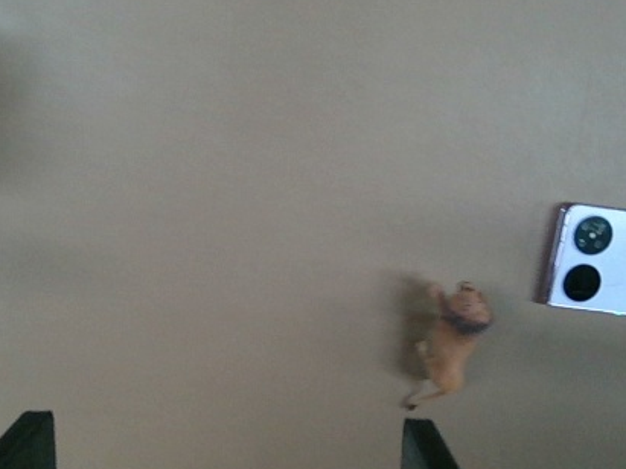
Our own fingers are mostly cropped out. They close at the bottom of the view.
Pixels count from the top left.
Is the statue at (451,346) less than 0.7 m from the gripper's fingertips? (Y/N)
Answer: Y
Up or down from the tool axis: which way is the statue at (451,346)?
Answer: down
